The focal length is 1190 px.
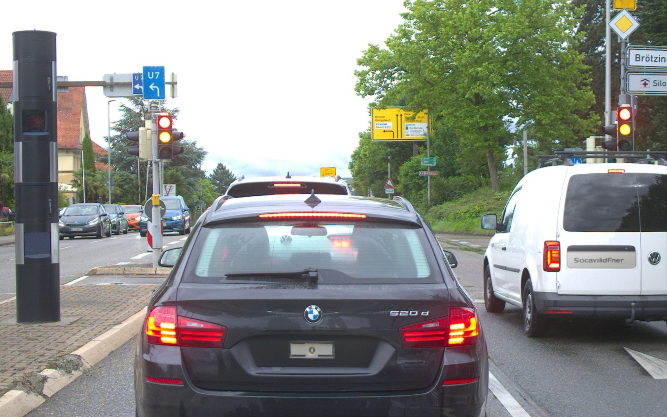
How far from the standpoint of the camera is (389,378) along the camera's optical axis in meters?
5.40

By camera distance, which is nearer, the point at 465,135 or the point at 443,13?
the point at 443,13

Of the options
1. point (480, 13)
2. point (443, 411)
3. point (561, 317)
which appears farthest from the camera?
point (480, 13)

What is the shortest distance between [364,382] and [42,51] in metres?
7.88

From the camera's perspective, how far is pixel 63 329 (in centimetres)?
1191

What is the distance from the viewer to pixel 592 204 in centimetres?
1176

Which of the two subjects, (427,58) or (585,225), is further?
(427,58)

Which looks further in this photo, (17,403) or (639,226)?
(639,226)

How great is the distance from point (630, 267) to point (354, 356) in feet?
22.4

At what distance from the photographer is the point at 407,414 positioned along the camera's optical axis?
212 inches

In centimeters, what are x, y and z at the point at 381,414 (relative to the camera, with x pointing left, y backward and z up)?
(-23, -541, -95)

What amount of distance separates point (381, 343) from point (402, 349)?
0.60 ft

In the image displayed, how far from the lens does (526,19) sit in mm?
51062

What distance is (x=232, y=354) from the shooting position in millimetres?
5452

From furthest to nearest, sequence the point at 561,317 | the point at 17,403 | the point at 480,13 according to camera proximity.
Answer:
the point at 480,13
the point at 561,317
the point at 17,403

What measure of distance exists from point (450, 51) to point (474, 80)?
3049 millimetres

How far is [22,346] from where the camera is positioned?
10724 mm

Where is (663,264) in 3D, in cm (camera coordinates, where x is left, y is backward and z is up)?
(-324, -1158, -58)

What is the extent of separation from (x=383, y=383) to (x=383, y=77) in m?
52.7

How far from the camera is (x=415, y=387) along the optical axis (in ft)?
17.7

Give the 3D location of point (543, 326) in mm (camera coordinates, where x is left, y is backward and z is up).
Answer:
(-2149, -12050, -1223)

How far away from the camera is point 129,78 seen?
42.0 m

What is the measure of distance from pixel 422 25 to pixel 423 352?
51.4 m
